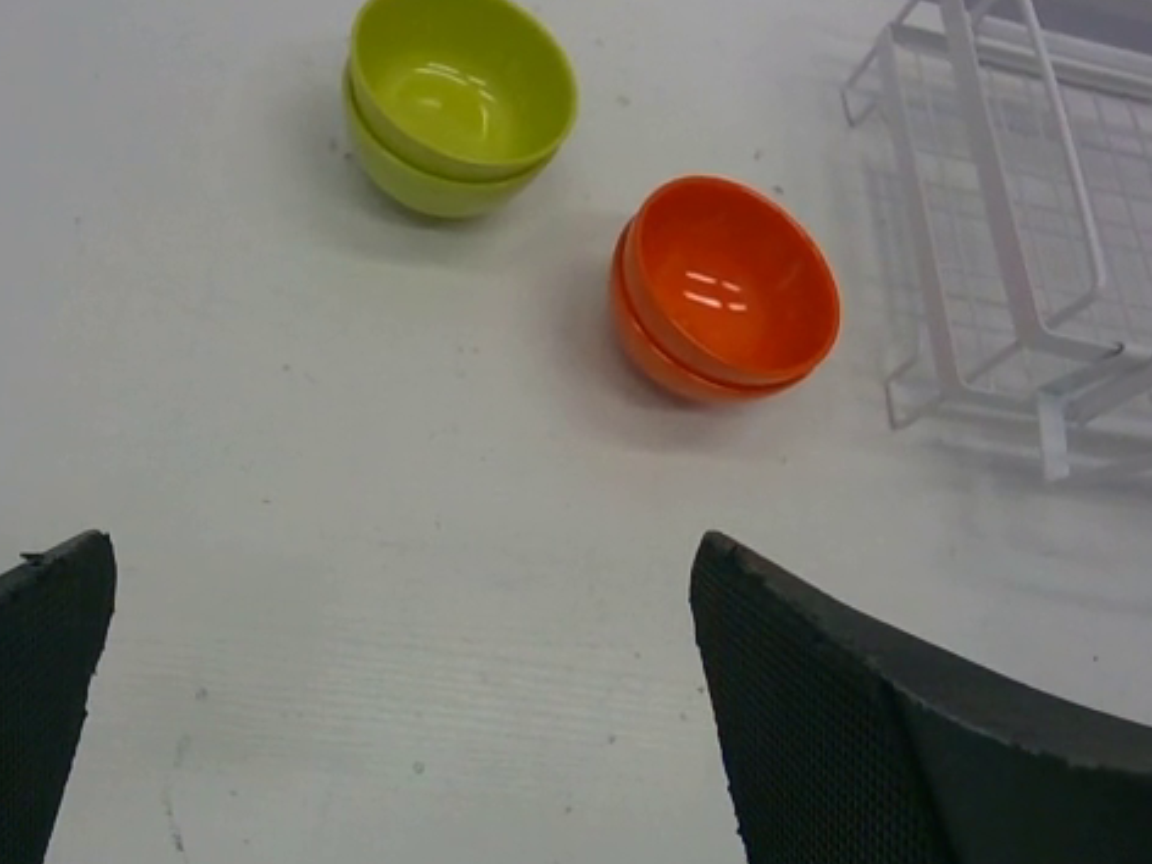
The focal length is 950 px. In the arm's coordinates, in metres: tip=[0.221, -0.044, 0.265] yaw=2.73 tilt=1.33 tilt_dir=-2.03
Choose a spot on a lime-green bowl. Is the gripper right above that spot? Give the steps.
Lime-green bowl: at (464, 84)
Going straight down, the gripper lands at: (277, 803)
Offset right in the image ≈ 0.066 m
Offset up in the image ≈ 0.352 m
Image right, in the arm's axes = (cos(yaw), sin(yaw)) = (cos(2.73), sin(2.73)) = (-0.916, 0.400)
Image up, in the arm's axes = (-sin(yaw), cos(yaw)) = (-0.400, -0.916)
Move = offset right × image right + offset up × image up = 0.066 × (-0.916, 0.400) + 0.352 × (-0.400, -0.916) = (-0.201, -0.296) m
Goal = tip + move = (0.221, -0.044) + (-0.201, -0.296) = (0.020, -0.340) m
Distance to move = √((-0.201)² + (-0.296)²) = 0.358 m
Lined up (within 0.02 m)? 0.358 ≥ 0.02, so no
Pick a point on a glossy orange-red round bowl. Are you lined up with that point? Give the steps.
Glossy orange-red round bowl: at (650, 357)
Going straight down, the gripper lands at: (277, 803)
Offset right in the image ≈ 0.152 m
Offset up in the image ≈ 0.193 m
Image right, in the arm's axes = (cos(yaw), sin(yaw)) = (cos(2.73), sin(2.73)) = (-0.916, 0.400)
Image up, in the arm's axes = (-sin(yaw), cos(yaw)) = (-0.400, -0.916)
Move = offset right × image right + offset up × image up = 0.152 × (-0.916, 0.400) + 0.193 × (-0.400, -0.916) = (-0.216, -0.116) m
Goal = tip + move = (0.221, -0.044) + (-0.216, -0.116) = (0.005, -0.160) m
Distance to move = √((-0.216)² + (-0.116)²) = 0.245 m
Lined up (within 0.02 m)? 0.245 ≥ 0.02, so no
